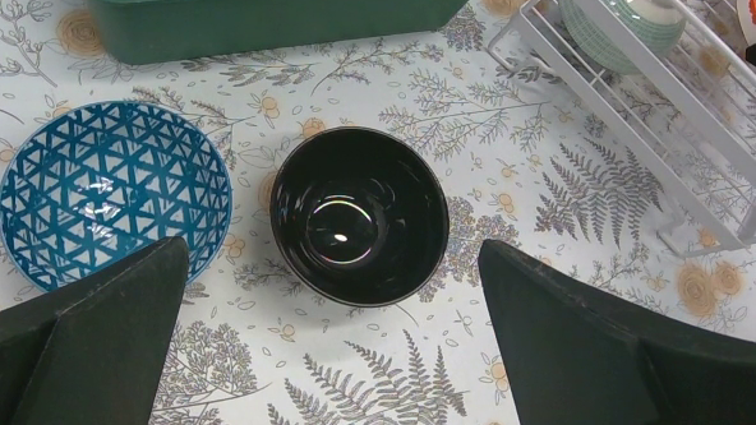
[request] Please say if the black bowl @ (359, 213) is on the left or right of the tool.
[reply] right
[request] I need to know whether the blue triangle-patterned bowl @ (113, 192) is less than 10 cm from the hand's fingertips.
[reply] no
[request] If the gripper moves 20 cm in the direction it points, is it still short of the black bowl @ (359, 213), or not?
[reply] no
